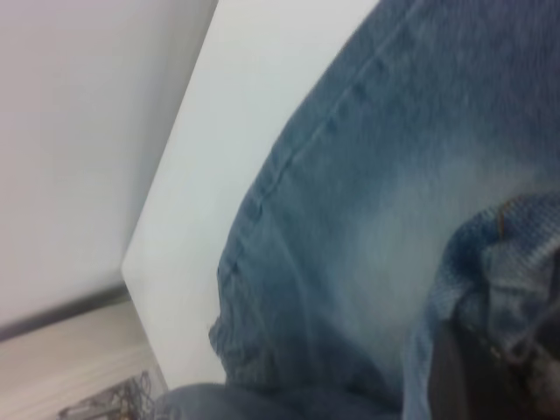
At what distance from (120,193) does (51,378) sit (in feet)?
1.505

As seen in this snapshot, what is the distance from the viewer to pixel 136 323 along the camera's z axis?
3.310 feet

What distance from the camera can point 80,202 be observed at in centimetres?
59.5

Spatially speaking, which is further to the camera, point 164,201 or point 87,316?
point 87,316

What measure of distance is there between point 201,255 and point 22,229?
213mm

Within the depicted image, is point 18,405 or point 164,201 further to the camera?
point 18,405

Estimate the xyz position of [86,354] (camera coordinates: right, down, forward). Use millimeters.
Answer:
(-332, 247, 944)

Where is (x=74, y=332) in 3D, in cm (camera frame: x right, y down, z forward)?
(-35.8, 21.1, 96.0)

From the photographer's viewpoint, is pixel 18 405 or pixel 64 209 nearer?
pixel 64 209

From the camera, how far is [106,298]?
40.45 inches

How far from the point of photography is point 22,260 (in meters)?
0.674

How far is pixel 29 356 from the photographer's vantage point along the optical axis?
2.989ft

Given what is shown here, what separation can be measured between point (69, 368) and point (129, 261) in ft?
0.808

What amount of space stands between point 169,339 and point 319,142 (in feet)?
1.815

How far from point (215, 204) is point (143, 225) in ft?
0.828

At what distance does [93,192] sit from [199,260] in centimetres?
14.6

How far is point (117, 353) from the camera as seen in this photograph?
972mm

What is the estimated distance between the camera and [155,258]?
0.690 meters

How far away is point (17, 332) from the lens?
94.3 cm

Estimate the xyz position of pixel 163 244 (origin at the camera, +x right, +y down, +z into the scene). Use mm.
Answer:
(-135, 36, 641)

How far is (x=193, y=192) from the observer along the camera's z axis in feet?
1.633
